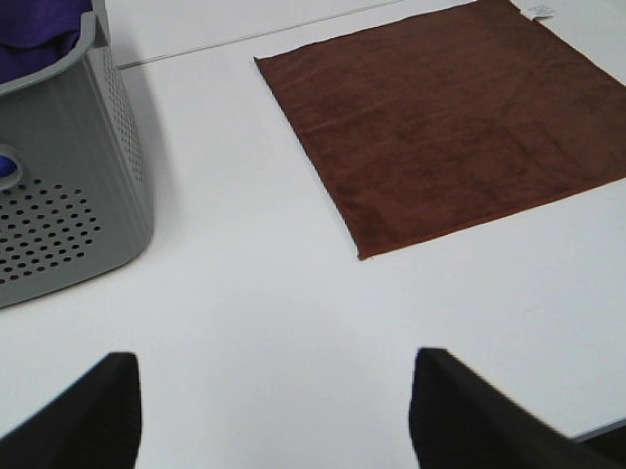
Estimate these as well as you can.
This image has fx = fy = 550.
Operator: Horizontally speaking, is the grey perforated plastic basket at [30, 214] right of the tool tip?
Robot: No
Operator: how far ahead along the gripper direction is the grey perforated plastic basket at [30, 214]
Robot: 0.273 m
